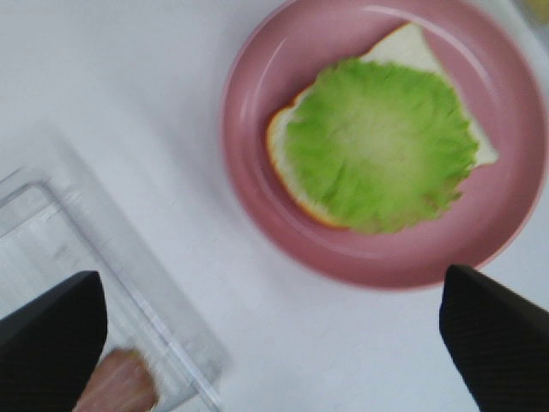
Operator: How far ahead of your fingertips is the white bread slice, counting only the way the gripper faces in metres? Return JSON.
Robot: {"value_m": 0.184}
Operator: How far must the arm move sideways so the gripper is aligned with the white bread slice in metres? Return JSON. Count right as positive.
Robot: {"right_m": 0.088}
